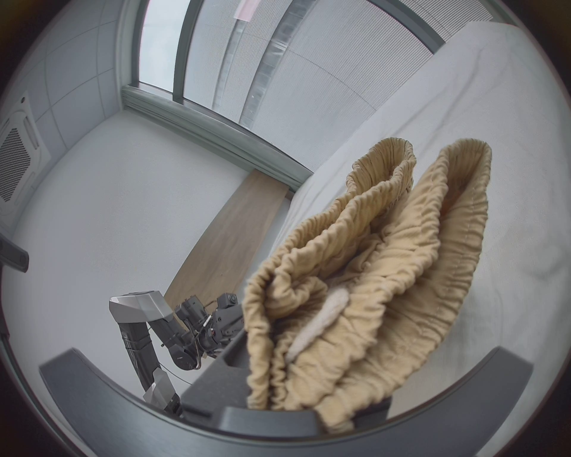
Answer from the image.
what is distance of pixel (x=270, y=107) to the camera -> 1032 mm.
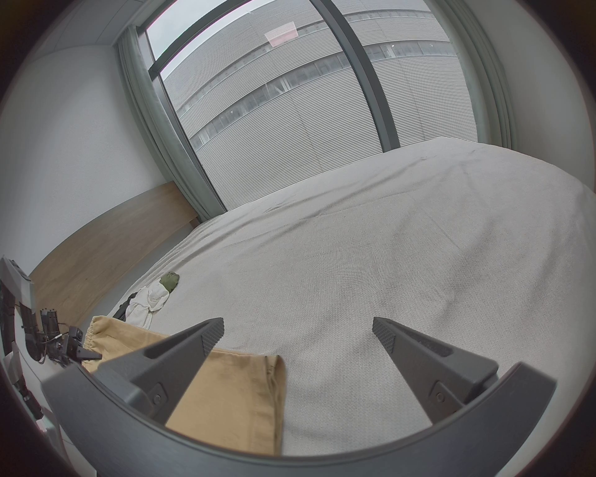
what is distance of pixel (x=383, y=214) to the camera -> 278 mm.
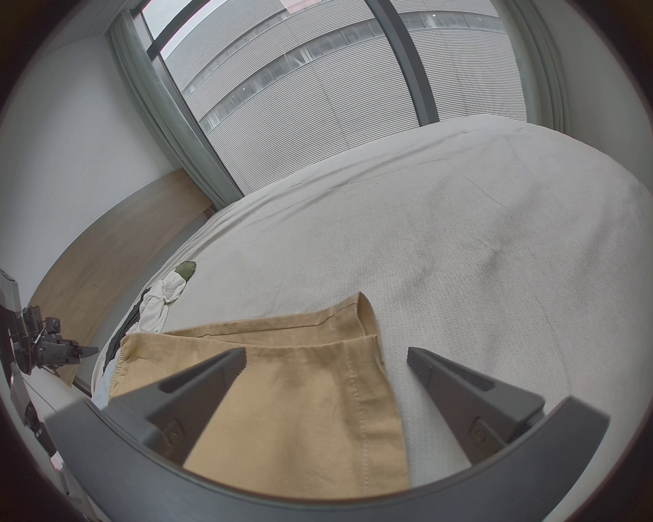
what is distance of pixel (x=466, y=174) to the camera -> 215 mm.
